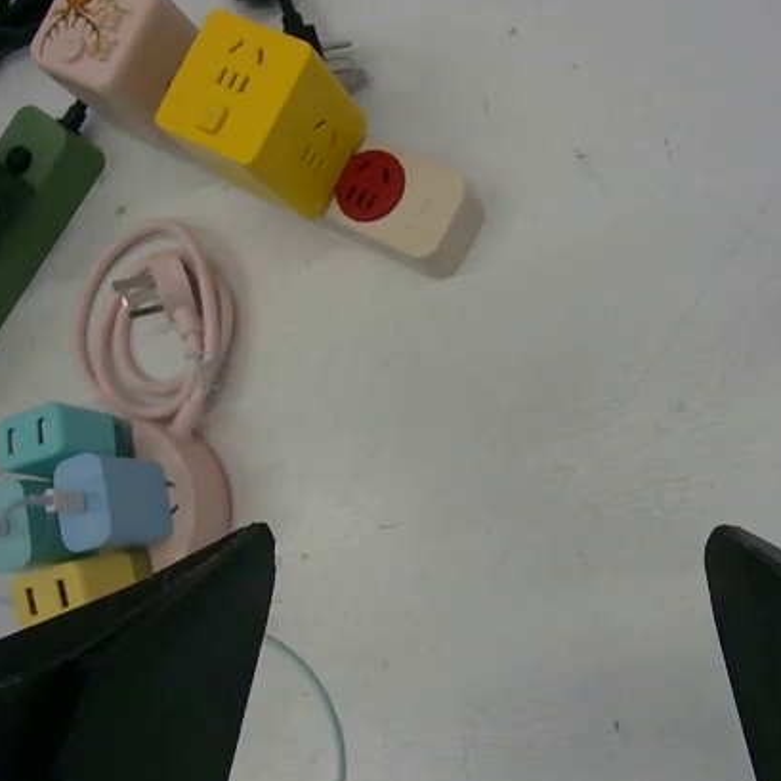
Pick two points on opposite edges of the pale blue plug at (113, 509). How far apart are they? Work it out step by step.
True size ≈ 4.1 cm
Opposite edges: (109, 456), (117, 546)
Size in the image = √((117 − 109)² + (546 − 456)²) = 90 px
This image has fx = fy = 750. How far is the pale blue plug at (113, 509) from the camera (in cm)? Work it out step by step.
Depth = focal length × true size ÷ size in the image = 750 × 4.1 ÷ 90 = 34.2 cm
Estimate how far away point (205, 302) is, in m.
0.40
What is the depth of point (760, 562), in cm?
12.1
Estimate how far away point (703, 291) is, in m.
0.35
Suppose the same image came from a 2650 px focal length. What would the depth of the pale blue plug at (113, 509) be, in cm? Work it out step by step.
Depth = focal length × true size ÷ size in the image = 2650 × 4.1 ÷ 90 = 120.7 cm
